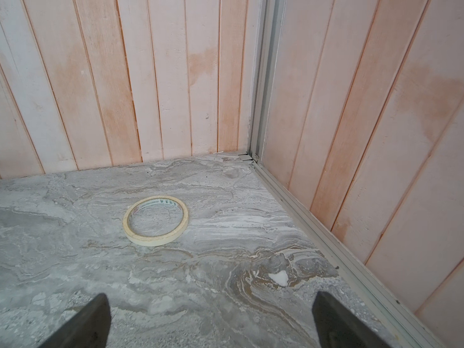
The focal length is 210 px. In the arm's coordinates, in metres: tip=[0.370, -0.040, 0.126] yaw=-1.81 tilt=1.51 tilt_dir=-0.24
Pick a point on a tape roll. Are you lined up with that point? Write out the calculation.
Tape roll: pixel (144, 240)
Where the gripper would land if it went straight down: below the image
Offset right in the image ≈ -0.095 m
Offset up in the image ≈ 0.147 m
Image right, in the arm's axes = (cos(yaw), sin(yaw)) = (cos(-1.81), sin(-1.81)) = (-0.237, -0.972)
Image up, in the arm's axes = (-sin(yaw), cos(yaw)) = (0.972, -0.237)
Move = offset right * image right + offset up * image up = -0.095 * (-0.237, -0.972) + 0.147 * (0.972, -0.237) = (0.165, 0.058) m
Goal = tip + move = (0.370, -0.040) + (0.165, 0.058) = (0.535, 0.018) m
Distance to move = sqrt(0.165^2 + 0.058^2) = 0.175 m
Lined up (within 0.02 m)? 0.175 >= 0.02, so no
